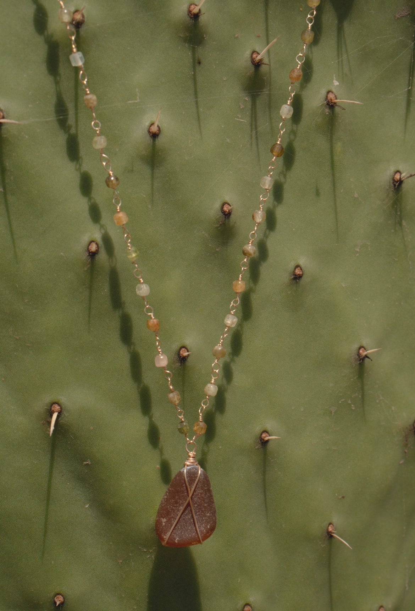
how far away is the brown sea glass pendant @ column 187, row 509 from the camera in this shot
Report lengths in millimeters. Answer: Relative to the camera, the brown sea glass pendant @ column 187, row 509 sits at a depth of 255 mm.
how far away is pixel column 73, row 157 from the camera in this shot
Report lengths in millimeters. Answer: Relative to the camera, pixel column 73, row 157 sits at a depth of 259 mm.
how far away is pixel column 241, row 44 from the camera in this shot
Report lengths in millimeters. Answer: Relative to the camera, pixel column 241, row 44 sits at a depth of 266 mm.
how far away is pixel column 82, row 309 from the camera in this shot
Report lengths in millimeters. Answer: Relative to the camera, pixel column 82, row 309 sits at a depth of 261 mm.
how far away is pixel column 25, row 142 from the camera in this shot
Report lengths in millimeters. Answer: Relative to the camera, pixel column 25, row 142 sits at a depth of 252 mm.
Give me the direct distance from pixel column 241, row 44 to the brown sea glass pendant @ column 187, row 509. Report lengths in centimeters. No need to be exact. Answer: Taking depth into account, pixel column 241, row 44 and the brown sea glass pendant @ column 187, row 509 are 15 cm apart.
